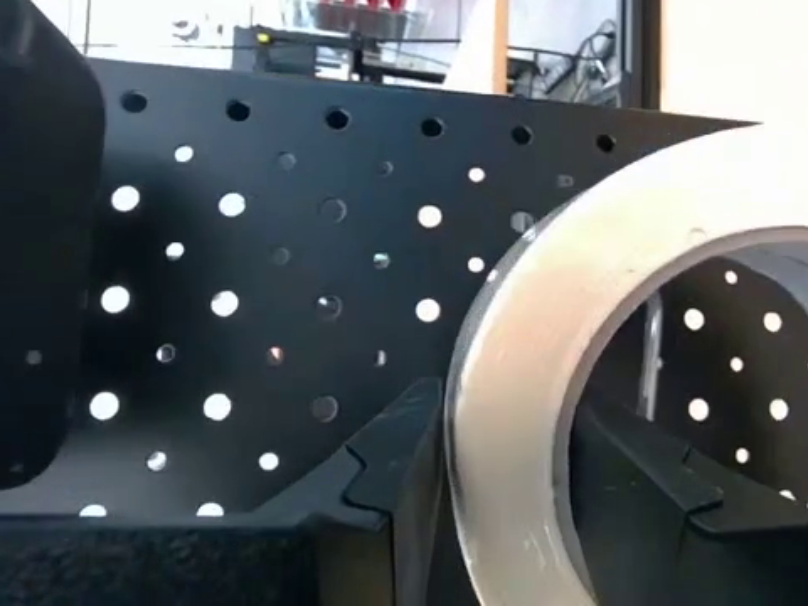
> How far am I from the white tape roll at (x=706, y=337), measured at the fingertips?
Close to 6.7 cm.
